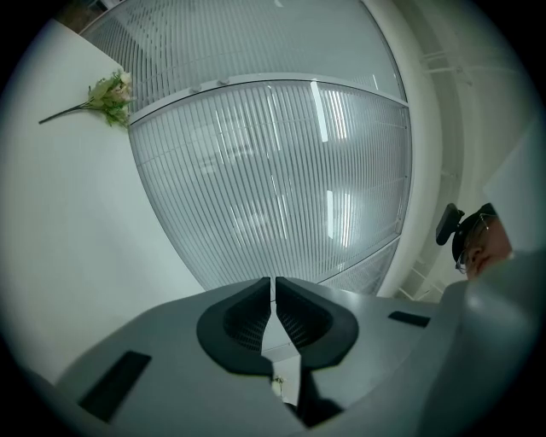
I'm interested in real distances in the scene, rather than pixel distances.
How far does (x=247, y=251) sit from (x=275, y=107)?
0.598m

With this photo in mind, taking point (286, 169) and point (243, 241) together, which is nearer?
point (286, 169)

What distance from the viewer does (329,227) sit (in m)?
0.643

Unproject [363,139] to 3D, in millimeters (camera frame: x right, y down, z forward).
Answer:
(446, -384, 509)

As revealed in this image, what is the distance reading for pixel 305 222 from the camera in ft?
1.940

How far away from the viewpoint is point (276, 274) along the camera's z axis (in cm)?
66.5

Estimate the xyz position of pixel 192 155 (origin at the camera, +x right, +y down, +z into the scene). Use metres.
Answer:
(-0.280, -0.210, 0.378)

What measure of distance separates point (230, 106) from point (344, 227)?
77.0 centimetres

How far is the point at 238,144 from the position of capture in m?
0.406

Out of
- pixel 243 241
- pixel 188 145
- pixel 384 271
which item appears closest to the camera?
pixel 188 145

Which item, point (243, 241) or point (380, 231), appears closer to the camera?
point (243, 241)

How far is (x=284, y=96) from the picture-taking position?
372 mm

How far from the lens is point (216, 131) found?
14.55 inches

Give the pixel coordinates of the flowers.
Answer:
[107, 90]

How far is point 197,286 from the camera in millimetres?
529

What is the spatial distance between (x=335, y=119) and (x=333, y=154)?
0.157 metres

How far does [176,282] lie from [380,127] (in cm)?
123.9

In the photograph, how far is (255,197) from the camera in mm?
491
